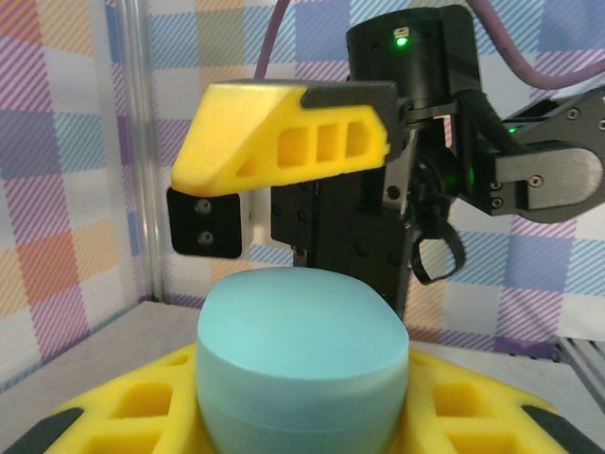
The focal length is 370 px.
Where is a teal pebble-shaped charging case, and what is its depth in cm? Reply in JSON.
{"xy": [301, 361], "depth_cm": 5.8}
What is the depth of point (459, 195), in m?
0.232
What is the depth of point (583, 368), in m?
0.510
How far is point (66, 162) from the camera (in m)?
0.562
